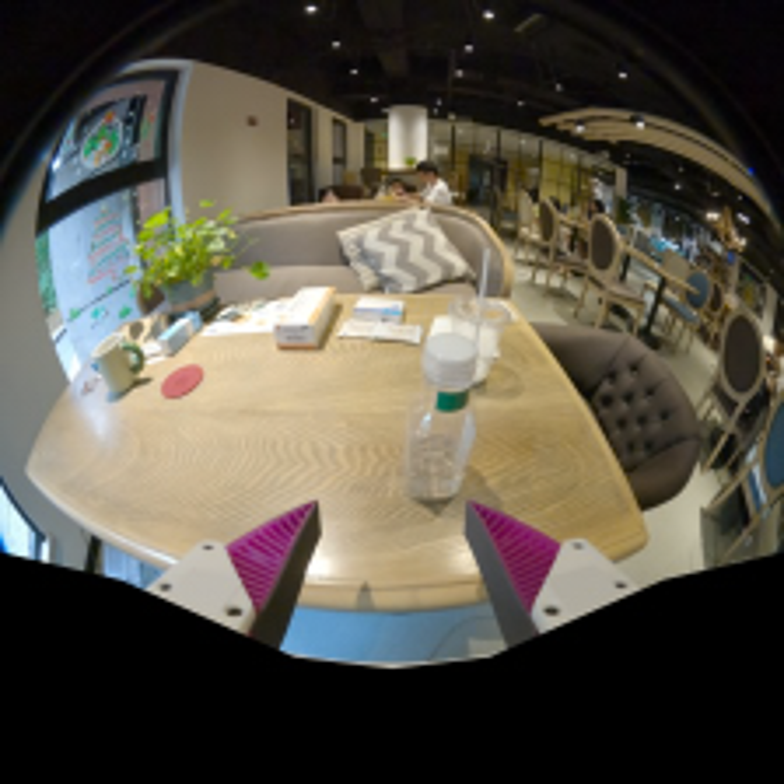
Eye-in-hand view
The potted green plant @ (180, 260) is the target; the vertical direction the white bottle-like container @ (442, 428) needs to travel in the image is up.
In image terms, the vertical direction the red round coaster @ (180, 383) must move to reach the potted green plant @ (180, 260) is up.
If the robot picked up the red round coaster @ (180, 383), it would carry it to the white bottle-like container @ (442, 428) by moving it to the right in the frame.
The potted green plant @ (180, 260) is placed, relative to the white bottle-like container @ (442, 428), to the left in this shot.
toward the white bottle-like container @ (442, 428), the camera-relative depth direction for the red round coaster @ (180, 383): closer
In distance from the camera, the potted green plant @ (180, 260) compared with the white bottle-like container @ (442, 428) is farther.
